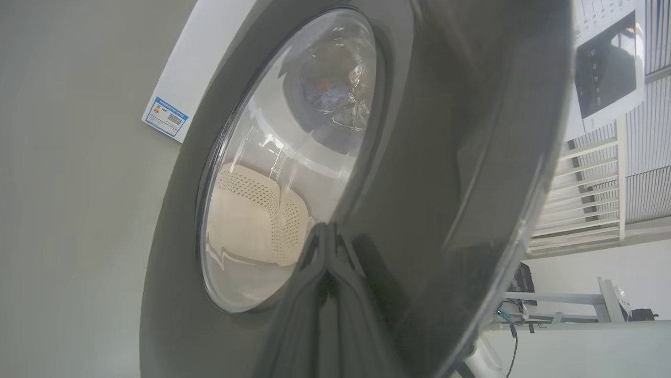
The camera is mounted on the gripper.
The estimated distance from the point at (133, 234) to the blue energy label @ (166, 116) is 25.2 centimetres.
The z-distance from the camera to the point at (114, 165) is 52.0 centimetres.
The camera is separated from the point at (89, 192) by 47.6 centimetres.
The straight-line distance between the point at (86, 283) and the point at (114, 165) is 23.5 centimetres.
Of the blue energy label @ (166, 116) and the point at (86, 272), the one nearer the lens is the point at (86, 272).
